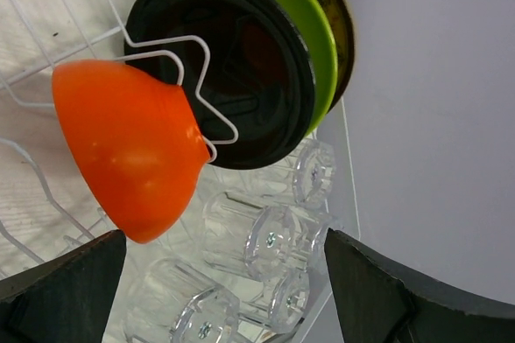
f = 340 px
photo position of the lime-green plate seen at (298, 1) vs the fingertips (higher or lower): higher
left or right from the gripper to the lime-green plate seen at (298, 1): right
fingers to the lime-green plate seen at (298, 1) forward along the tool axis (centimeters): 15.4
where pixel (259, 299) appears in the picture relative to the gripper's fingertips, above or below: below
